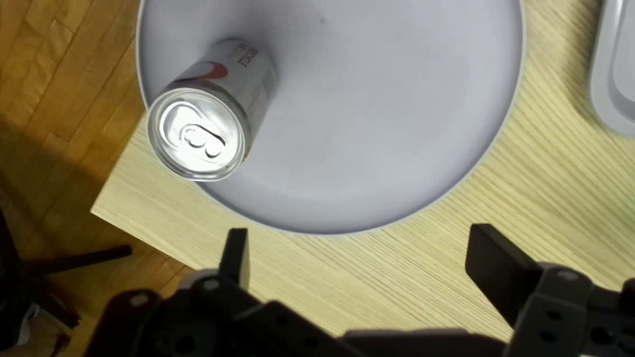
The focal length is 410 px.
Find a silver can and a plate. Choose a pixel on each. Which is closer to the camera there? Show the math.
Silver can: pixel (219, 106), depth ~ 20.8 cm
Plate: pixel (378, 129), depth ~ 31.2 cm
Depths: 20.8 < 31.2
Answer: silver can
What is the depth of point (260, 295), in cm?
42.5
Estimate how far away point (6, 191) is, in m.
1.44
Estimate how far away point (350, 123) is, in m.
0.31
